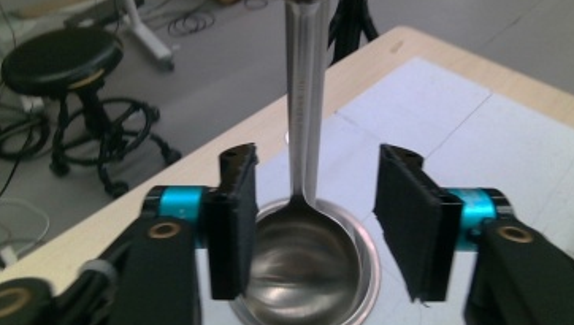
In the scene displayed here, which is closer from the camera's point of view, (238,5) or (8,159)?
(8,159)

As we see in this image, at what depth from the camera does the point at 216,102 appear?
1453 millimetres

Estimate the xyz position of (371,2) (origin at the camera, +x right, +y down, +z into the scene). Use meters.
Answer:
(0.520, -0.982, 2.090)

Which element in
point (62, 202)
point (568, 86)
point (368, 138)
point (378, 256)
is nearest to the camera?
point (378, 256)

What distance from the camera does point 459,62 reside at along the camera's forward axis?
567 mm

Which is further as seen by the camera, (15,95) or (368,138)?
(15,95)

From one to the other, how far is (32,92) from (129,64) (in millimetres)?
833

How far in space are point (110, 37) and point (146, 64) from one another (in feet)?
2.315

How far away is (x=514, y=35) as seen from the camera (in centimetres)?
184.6

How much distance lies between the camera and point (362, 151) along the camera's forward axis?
420 mm

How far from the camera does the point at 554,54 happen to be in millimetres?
1728

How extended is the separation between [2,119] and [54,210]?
0.550 metres

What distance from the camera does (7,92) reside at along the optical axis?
1451 mm

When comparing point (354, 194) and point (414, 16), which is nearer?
point (354, 194)

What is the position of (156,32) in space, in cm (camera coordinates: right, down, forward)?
(-69.3, -68.9, 180.0)

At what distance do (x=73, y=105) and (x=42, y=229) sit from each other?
448 millimetres

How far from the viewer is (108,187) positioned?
3.594 feet

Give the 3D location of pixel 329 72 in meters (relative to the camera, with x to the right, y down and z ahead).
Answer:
(0.067, -0.145, 0.551)

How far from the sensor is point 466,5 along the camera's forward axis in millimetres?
2060

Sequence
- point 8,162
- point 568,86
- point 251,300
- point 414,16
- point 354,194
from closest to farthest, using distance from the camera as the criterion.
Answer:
1. point 251,300
2. point 354,194
3. point 8,162
4. point 568,86
5. point 414,16

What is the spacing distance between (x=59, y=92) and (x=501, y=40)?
202.7 cm

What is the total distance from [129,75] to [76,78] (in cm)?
77.3

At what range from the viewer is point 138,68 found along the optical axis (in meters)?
1.603
